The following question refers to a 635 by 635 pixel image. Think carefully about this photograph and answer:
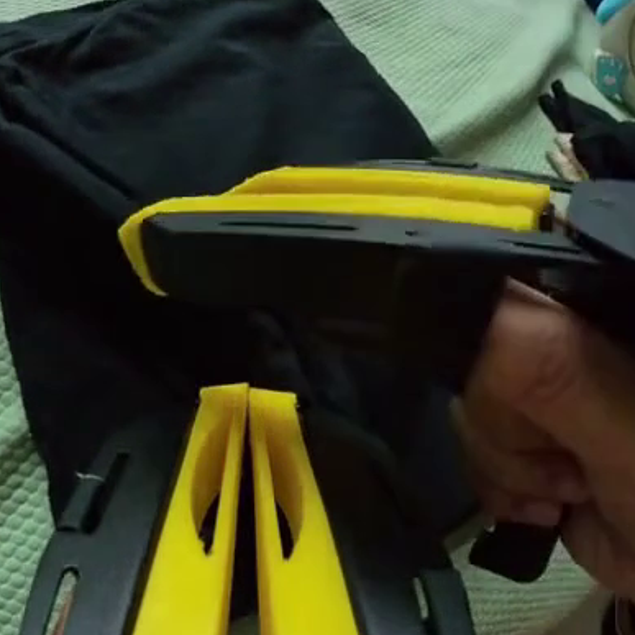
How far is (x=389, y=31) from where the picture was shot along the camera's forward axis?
1.354ft

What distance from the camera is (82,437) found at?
0.566 ft

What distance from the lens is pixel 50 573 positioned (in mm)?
61

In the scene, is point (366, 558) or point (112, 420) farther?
point (112, 420)

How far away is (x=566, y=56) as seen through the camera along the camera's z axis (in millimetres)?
558

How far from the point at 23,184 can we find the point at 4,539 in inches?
6.56

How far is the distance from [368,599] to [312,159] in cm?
23.7

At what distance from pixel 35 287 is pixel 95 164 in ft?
0.228

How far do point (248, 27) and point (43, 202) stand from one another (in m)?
0.199

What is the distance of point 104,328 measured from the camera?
191 mm

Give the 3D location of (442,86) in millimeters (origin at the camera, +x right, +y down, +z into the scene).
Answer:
(115, -212, 396)

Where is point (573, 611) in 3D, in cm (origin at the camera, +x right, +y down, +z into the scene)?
(18.3, 18.5, 24.5)

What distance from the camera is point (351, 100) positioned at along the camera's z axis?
0.966 feet

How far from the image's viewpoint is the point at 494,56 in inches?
18.32

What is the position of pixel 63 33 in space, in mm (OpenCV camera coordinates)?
(-151, -191, 242)

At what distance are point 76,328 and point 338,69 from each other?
0.803 ft

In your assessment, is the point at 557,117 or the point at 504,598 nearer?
the point at 504,598

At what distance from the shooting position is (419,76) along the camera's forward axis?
1.280ft

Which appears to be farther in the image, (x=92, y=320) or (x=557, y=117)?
(x=557, y=117)

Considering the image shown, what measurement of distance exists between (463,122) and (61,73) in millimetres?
295

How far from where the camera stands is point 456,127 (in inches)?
13.99

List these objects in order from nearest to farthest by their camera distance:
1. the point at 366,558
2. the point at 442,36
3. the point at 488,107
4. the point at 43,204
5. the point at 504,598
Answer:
the point at 366,558, the point at 43,204, the point at 504,598, the point at 488,107, the point at 442,36

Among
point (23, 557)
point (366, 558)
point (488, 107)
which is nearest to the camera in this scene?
point (366, 558)
